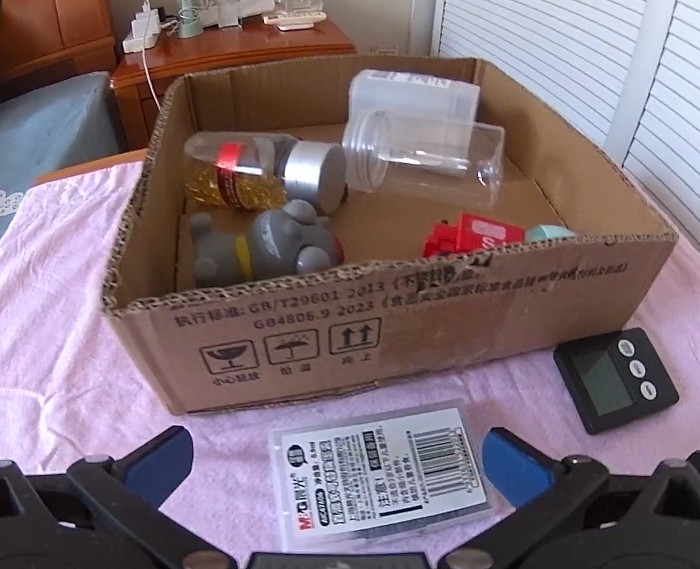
The additional distance from the camera to the spot at (39, 346), beyond the spot at (603, 509), is 0.14 m.
The additional distance from the camera to the spot at (581, 186), beyond the spot at (553, 408), is 0.05 m.
The additional distance from the camera to the spot at (233, 61), beyond the spot at (105, 490), is 0.67 m.
